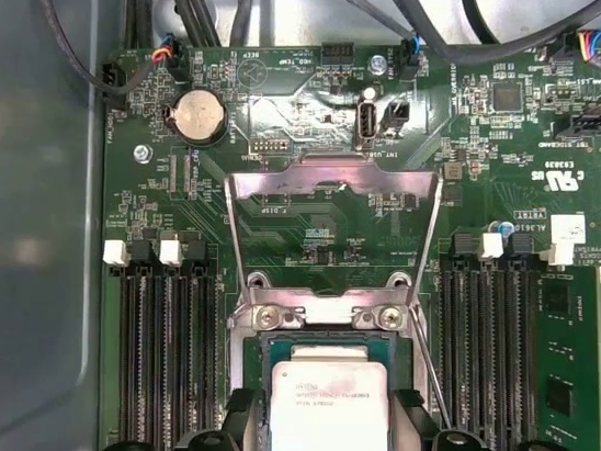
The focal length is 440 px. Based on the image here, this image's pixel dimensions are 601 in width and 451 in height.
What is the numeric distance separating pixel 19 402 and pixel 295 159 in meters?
0.123

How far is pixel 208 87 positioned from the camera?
0.178m

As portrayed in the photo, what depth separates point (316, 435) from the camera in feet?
0.513

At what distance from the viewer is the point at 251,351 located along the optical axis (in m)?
0.167

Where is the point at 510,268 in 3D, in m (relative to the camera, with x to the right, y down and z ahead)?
(0.077, 0.016, 0.159)

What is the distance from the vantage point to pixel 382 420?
15.4 centimetres

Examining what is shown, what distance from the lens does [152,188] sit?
0.574 ft

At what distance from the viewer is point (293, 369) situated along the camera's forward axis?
0.158 meters

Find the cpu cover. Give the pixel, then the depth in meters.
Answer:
[330, 177], 0.172 meters

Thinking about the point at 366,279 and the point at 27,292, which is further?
the point at 366,279

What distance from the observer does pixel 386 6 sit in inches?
7.60

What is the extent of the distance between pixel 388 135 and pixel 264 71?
56 millimetres

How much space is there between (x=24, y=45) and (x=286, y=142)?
92 mm

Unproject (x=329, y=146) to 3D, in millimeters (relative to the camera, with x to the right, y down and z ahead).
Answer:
(12, -31, 174)

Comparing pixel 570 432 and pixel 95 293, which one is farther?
pixel 95 293

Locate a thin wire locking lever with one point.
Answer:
(431,369)

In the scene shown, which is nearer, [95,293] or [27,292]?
[27,292]

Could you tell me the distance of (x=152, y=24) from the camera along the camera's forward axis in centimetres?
19.7

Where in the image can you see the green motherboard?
(281,111)
